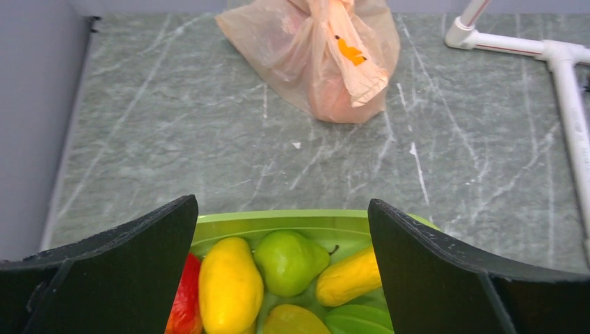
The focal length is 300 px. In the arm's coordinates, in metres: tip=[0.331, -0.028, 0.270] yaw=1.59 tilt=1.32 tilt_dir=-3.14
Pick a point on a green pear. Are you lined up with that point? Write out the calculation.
Green pear: at (291, 259)
Spot straight below the gripper: (278, 260)
Offset right in the image ~ 0.014 m
Offset up in the image ~ 0.002 m
Image right, in the arm's axes = (cos(yaw), sin(yaw)) = (cos(1.59), sin(1.59)) = (-0.019, 1.000)
Image up, in the arm's axes = (-sin(yaw), cos(yaw)) = (-1.000, -0.019)
Move = offset right * image right + offset up * image up = 0.014 * (-0.019, 1.000) + 0.002 * (-1.000, -0.019) = (-0.002, 0.014) m
Target = tip + move = (0.331, -0.028) + (-0.002, 0.014) = (0.329, -0.014) m
Length of the move = sqrt((-0.002)**2 + 0.014**2) = 0.014 m
Lined up (within 0.02 m)? 0.014 < 0.02, so yes
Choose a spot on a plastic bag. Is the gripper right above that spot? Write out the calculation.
Plastic bag: at (318, 45)
Spot straight below the gripper: (278, 260)
Offset right in the image ~ 0.040 m
Offset up in the image ~ 0.241 m
Image right, in the arm's axes = (cos(yaw), sin(yaw)) = (cos(1.59), sin(1.59)) = (-0.019, 1.000)
Image up, in the arm's axes = (-sin(yaw), cos(yaw)) = (-1.000, -0.019)
Move = offset right * image right + offset up * image up = 0.040 * (-0.019, 1.000) + 0.241 * (-1.000, -0.019) = (-0.242, 0.035) m
Target = tip + move = (0.331, -0.028) + (-0.242, 0.035) = (0.089, 0.007) m
Length of the move = sqrt((-0.242)**2 + 0.035**2) = 0.245 m
Lined up (within 0.02 m)? 0.245 >= 0.02, so no
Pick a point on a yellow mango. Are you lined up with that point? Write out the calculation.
Yellow mango: at (230, 278)
Spot straight below the gripper: (278, 260)
Offset right in the image ~ -0.046 m
Offset up in the image ~ -0.021 m
Image right, in the arm's axes = (cos(yaw), sin(yaw)) = (cos(1.59), sin(1.59)) = (-0.019, 1.000)
Image up, in the arm's axes = (-sin(yaw), cos(yaw)) = (-1.000, -0.019)
Move = offset right * image right + offset up * image up = -0.046 * (-0.019, 1.000) + (-0.021) * (-1.000, -0.019) = (0.022, -0.046) m
Target = tip + move = (0.331, -0.028) + (0.022, -0.046) = (0.353, -0.074) m
Length of the move = sqrt(0.022**2 + (-0.046)**2) = 0.051 m
Lined up (within 0.02 m)? 0.051 >= 0.02, so no
